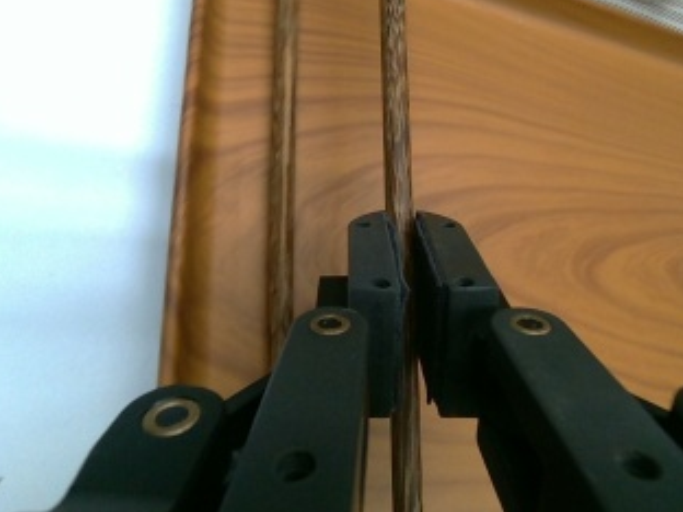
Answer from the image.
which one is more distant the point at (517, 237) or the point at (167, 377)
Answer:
the point at (517, 237)
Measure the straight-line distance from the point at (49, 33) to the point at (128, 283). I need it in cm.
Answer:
7.0 centimetres
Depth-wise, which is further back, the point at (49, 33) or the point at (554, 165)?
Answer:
the point at (554, 165)
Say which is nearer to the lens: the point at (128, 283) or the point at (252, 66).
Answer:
the point at (128, 283)
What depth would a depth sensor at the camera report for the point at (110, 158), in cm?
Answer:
12.1 centimetres
